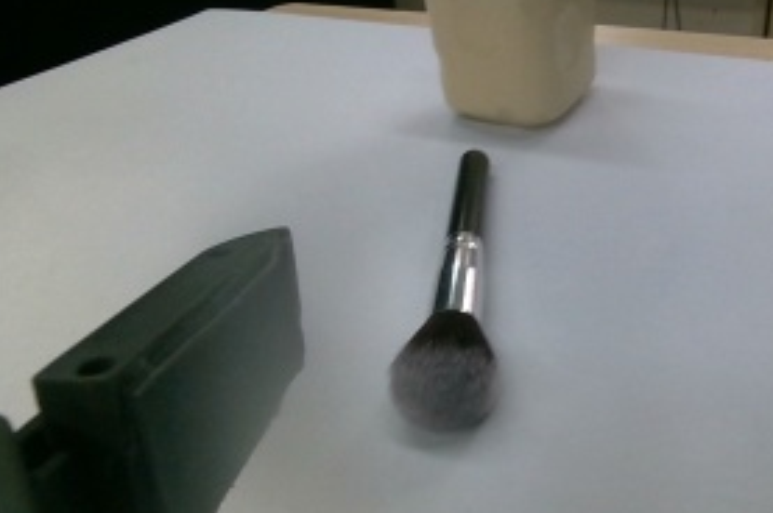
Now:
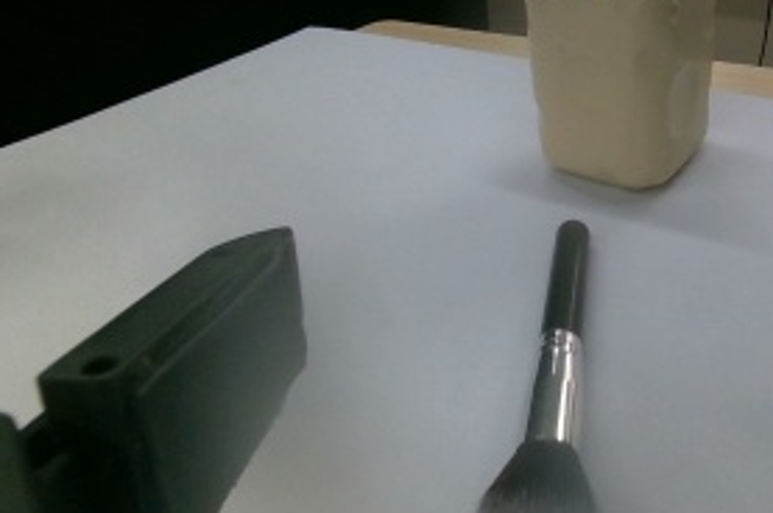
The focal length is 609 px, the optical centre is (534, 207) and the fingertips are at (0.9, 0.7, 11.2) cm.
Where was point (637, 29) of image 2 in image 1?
out of view
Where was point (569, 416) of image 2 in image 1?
[472, 297]
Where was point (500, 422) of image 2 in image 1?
[413, 313]
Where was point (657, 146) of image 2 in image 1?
[547, 83]
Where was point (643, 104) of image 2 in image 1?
[531, 42]
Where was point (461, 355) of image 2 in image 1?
[374, 266]
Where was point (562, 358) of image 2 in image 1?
[465, 252]
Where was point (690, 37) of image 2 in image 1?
out of view
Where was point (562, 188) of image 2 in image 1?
[465, 130]
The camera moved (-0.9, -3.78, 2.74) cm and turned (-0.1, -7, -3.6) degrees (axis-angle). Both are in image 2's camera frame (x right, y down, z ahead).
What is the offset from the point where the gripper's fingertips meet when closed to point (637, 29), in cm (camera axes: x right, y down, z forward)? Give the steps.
In image 1: out of view, so can't triangulate
Depth by eye ~ 27.5 cm
Right of the camera = (x - centre x) * depth / focal length = (637 - 534) * 27.5 / 609 = 4.7 cm
Down from the camera = (y - centre y) * depth / focal length = (29 - 207) * 27.5 / 609 = -8.0 cm
From the fingertips = (right, down, depth) - fingertips = (4.7, -8.0, 27.5) - (0.9, 0.7, 11.2) = (3.8, -8.7, 16.3) cm
Between the fingers? no
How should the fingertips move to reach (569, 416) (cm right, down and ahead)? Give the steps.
In image 1: (472, 297)
Lens distortion: small
Corrected for the turn = (472, 297) rotated by (0.1, 7, 3.6) degrees = (541, 294)
Parallax in y = 294 - 416 = -122 px
Pixels from centre = 294 - 207 = 87 px
Depth = (focal length * move down - pixels from centre * move ahead) / parallax = (609 * (-3.78) - 87 * 2.74) / (-122) = (-2302.02 - 238.38) / (-122) = -2540.4 / (-122) = 20.8 cm
Right of the camera = (x - centre x) * depth / focal length = (569 - 534) * 20.8 / 609 = 1.2 cm
Down from the camera = (y - centre y) * depth / focal length = (416 - 207) * 20.8 / 609 = 7.1 cm
From the fingertips = (right, down, depth) - fingertips = (1.2, 7.1, 20.8) - (0.9, 0.7, 11.2) = (0.3, 6.4, 9.6) cm
Between the fingers? no
